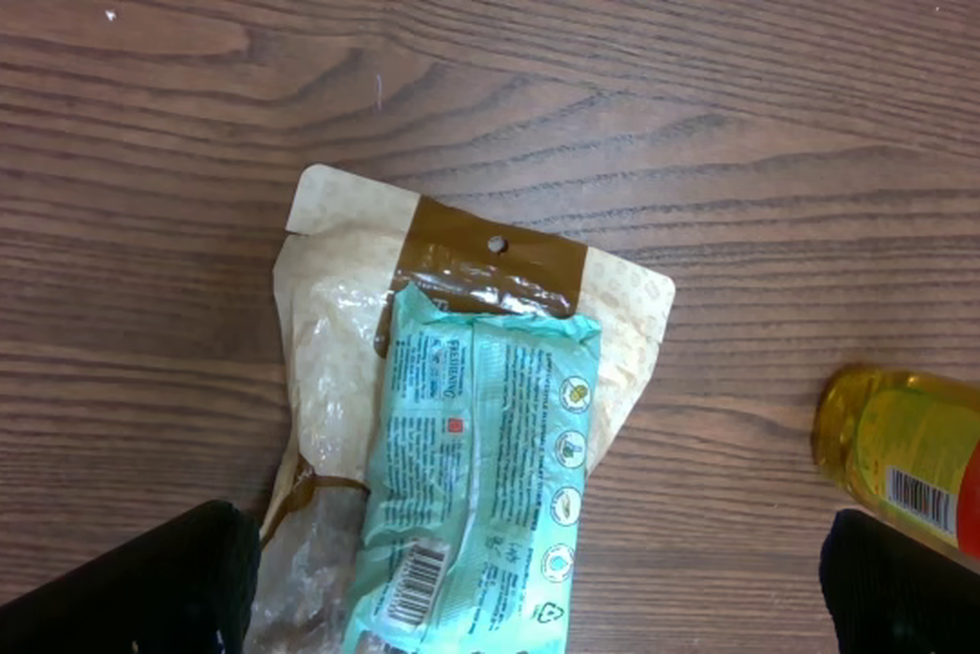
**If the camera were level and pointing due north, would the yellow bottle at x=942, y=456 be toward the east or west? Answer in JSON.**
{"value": "east"}

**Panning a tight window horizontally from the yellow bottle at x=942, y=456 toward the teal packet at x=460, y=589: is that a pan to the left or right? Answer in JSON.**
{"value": "left"}

